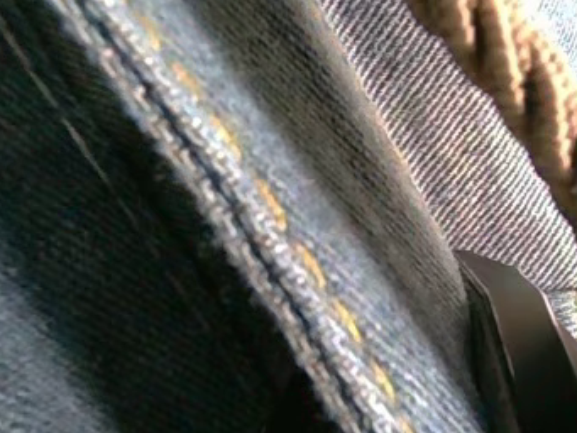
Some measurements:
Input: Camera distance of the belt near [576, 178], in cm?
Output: It's roughly 6.1 cm from the lens.
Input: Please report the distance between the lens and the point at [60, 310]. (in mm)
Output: It's 73 mm away.
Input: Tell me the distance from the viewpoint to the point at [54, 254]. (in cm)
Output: Its depth is about 7.4 cm.
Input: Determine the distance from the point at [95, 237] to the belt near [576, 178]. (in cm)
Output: roughly 5.1 cm
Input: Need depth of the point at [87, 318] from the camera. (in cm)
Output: Roughly 7.4 cm.
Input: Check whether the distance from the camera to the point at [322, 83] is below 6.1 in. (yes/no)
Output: Yes.
